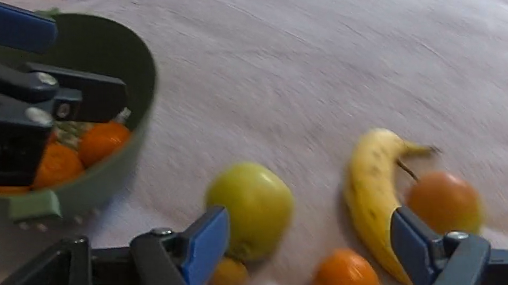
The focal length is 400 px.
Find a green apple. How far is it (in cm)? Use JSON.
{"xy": [249, 204], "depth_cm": 24.4}
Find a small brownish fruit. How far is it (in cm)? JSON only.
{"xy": [229, 276], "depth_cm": 23.6}
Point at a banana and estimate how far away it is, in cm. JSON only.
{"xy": [370, 192], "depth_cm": 28.5}
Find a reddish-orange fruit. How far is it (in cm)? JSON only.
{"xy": [445, 198], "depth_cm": 27.2}
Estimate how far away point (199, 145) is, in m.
0.33
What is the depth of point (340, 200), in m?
0.32
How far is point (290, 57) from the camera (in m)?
0.44
